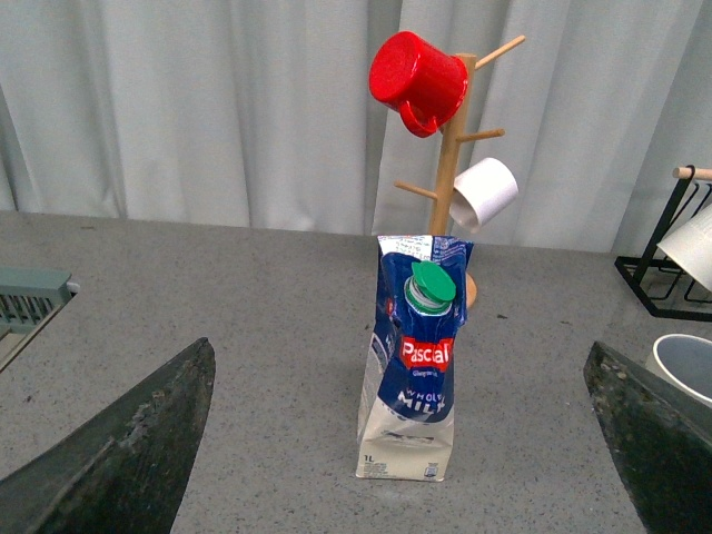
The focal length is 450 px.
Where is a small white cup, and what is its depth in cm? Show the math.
Position in the image: (485, 188)
Edges: (463, 173), (497, 212)
Apparent size = sqrt((497 - 463)^2 + (212 - 173)^2) = 52 px
Actual size: about 6.2 cm
Distance from the camera = focal length * actual size / apparent size = 450 * 6.2 / 52 = 53.7 cm
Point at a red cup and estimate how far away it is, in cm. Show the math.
Position in the image: (418, 80)
Edges: (382, 45), (454, 113)
Apparent size = sqrt((454 - 382)^2 + (113 - 45)^2) = 99 px
Actual size: about 9.4 cm
Distance from the camera = focal length * actual size / apparent size = 450 * 9.4 / 99 = 42.7 cm
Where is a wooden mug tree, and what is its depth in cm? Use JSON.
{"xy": [453, 130], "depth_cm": 46.9}
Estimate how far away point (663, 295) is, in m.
0.62
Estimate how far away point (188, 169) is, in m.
0.67
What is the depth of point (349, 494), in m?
0.36
